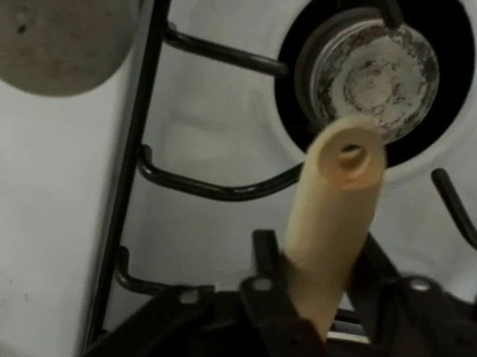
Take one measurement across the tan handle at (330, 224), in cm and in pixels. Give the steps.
Real size ~ 2.3 cm
Endpoints: (290, 214), (366, 234)
Size in pixels = sqrt((366 - 290)**2 + (234 - 214)**2) = 79 px
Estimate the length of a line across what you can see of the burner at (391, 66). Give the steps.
Real size ~ 9.8 cm
Endpoints: (282, 46), (471, 81)
Size in pixels = sqrt((471 - 282)**2 + (81 - 46)**2) = 192 px
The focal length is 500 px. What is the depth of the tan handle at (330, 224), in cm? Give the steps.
Distance from the camera = focal length * real size / size in pixels = 500 * 2.3 / 79 = 14.6 cm
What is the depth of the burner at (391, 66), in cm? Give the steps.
Distance from the camera = focal length * real size / size in pixels = 500 * 9.8 / 192 = 25.5 cm
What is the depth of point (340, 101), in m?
0.241
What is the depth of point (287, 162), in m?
0.267
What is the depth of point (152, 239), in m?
0.269
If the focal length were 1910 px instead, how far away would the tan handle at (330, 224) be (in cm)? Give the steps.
Distance from the camera = focal length * real size / size in pixels = 1910 * 2.3 / 79 = 55.6 cm
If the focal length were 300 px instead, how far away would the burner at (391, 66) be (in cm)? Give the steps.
Distance from the camera = focal length * real size / size in pixels = 300 * 9.8 / 192 = 15.3 cm
